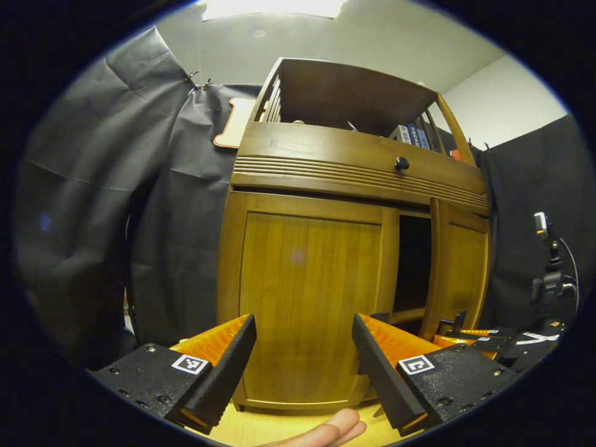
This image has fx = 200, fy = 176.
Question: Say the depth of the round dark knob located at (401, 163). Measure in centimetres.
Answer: 29.0 cm

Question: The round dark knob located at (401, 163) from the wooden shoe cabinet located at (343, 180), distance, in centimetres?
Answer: 11.1 cm

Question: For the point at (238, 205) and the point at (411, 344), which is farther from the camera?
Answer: The point at (238, 205)

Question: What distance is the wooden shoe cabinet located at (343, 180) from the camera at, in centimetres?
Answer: 29.5 cm

